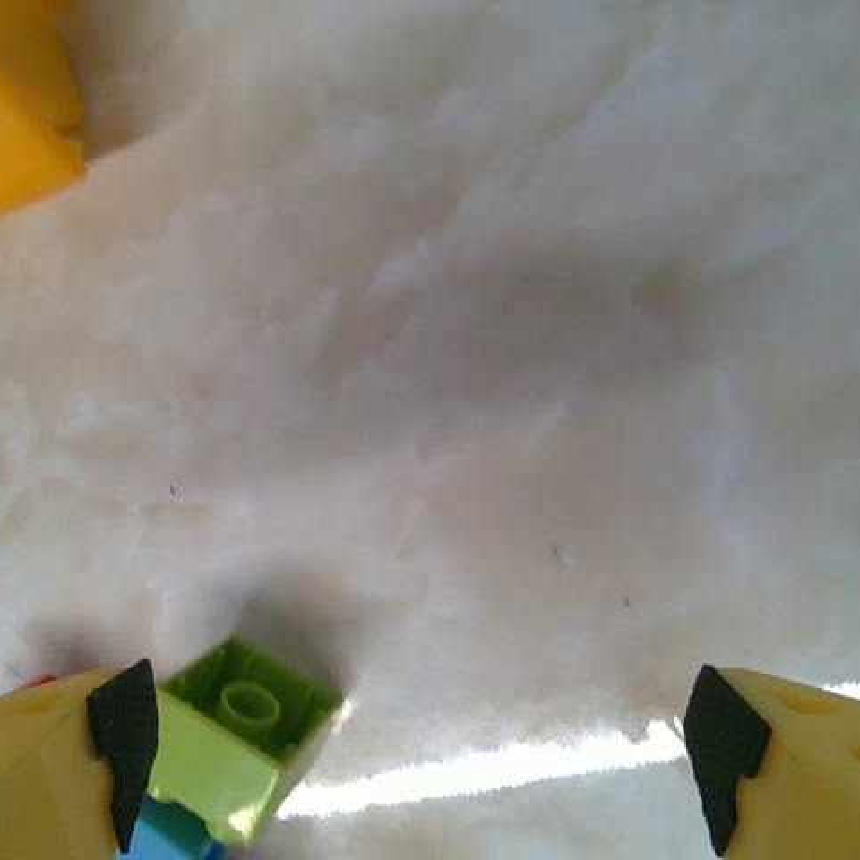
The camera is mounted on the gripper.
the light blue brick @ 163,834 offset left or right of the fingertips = left 5 centimeters
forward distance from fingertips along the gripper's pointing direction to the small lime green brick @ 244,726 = 4 centimeters
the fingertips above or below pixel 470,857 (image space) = above
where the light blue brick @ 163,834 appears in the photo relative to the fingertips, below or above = below
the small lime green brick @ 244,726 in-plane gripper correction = left 4 centimeters, down 4 centimeters
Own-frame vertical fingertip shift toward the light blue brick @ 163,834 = down
